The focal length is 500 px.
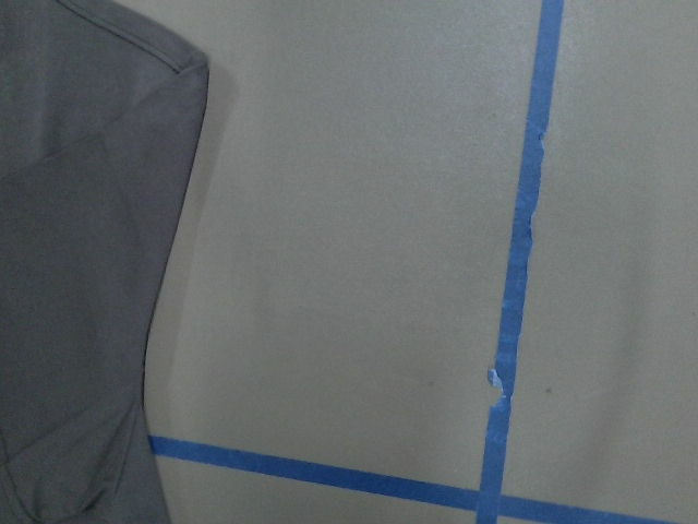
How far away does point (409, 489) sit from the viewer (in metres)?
0.243

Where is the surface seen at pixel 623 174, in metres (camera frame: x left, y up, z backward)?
(-0.127, 0.040, -0.235)

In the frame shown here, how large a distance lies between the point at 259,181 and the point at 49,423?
164 millimetres

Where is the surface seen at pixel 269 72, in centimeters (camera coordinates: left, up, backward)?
(4.1, 9.5, -25.5)

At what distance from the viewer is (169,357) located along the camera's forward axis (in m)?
0.257

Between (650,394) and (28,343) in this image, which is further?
(28,343)

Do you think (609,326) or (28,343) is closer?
(609,326)

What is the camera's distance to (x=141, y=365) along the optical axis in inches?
10.07

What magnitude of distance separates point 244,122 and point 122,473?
0.188 m

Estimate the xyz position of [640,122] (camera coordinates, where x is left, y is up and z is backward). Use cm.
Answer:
(-13.5, 6.4, -23.5)

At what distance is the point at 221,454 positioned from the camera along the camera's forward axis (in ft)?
0.830

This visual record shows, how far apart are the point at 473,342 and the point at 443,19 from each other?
0.158 m

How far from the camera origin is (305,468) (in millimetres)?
248

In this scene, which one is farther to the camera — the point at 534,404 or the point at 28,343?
the point at 28,343

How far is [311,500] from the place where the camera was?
24.8cm

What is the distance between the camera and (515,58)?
24.2 centimetres

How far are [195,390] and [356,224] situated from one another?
0.117 m

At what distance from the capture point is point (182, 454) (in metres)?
0.255

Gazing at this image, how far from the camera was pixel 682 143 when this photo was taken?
0.763ft

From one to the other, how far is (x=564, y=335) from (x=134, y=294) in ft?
0.695

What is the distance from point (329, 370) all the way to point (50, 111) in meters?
0.200
